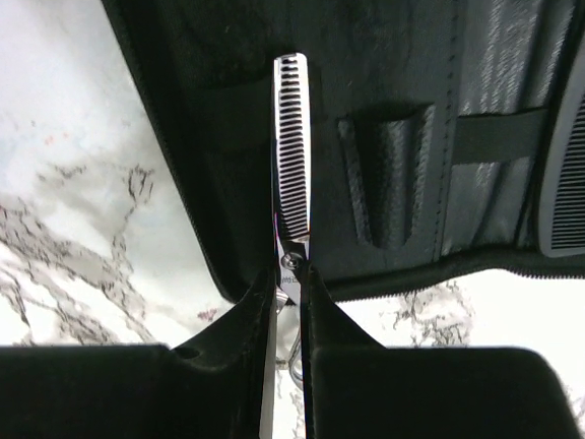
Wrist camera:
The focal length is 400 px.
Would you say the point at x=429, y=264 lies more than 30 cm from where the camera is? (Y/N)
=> N.
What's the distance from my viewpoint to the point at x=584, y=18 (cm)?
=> Approx. 11 cm.
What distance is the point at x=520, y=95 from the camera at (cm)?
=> Approx. 12 cm.
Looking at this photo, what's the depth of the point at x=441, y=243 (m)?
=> Approx. 0.16 m.
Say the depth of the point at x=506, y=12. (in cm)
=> Approx. 11 cm.
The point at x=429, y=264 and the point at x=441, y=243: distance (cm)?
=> Approx. 1 cm.
